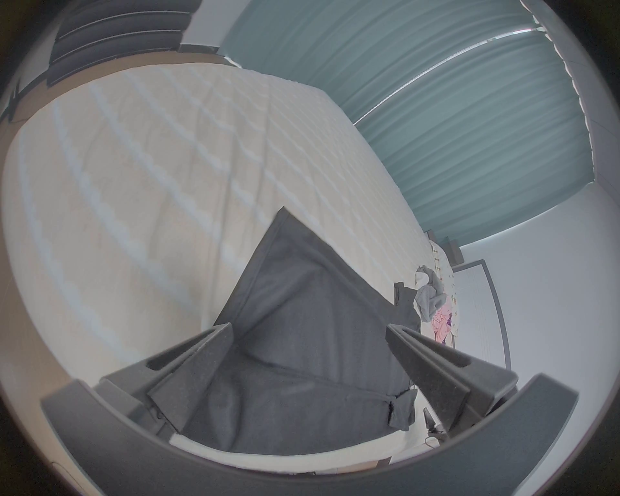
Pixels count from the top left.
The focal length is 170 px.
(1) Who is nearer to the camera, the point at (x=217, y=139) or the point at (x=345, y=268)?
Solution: The point at (x=217, y=139).
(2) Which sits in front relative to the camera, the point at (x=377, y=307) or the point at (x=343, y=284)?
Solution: The point at (x=343, y=284).
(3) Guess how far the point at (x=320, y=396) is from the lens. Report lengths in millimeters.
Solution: Approx. 184 millimeters.
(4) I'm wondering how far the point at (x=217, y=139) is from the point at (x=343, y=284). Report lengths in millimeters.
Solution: Approx. 328 millimeters.
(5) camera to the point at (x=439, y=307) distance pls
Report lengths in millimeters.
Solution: Approx. 574 millimeters.
